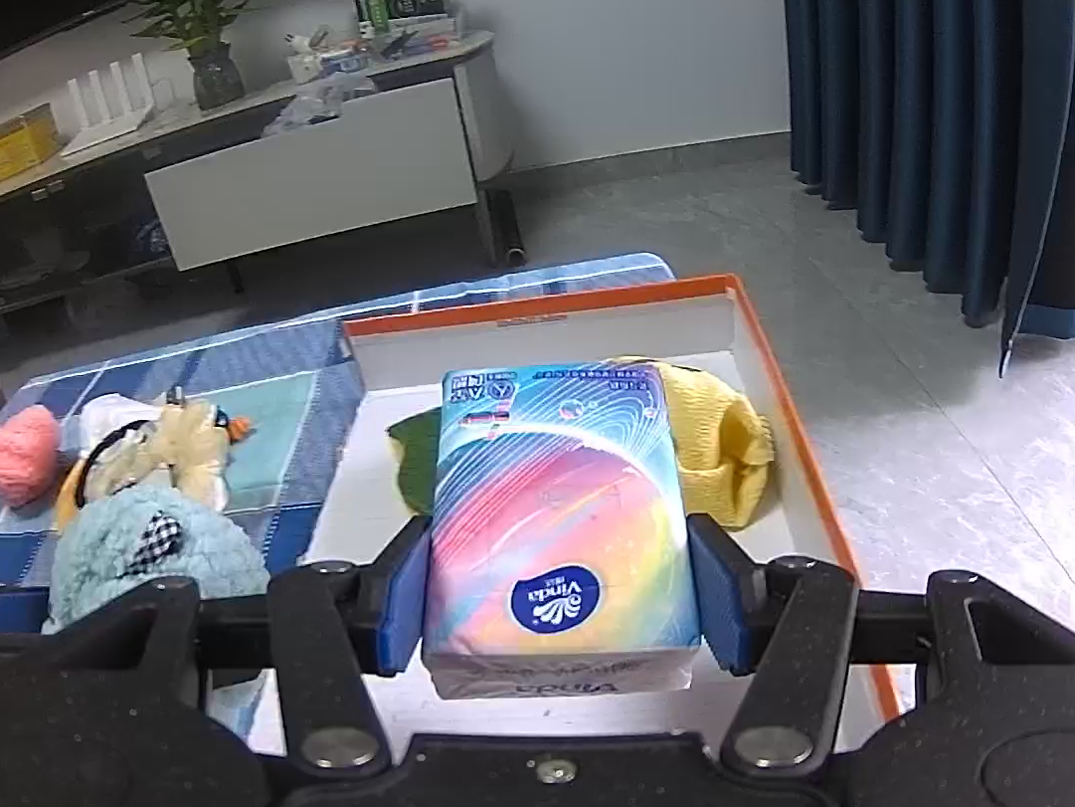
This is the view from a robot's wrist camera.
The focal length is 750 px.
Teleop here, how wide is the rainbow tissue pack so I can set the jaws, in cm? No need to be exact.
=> 4
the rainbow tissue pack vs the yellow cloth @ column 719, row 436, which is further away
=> yellow cloth
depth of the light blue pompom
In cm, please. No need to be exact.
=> 15
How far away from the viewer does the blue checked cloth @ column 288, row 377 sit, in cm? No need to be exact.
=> 48
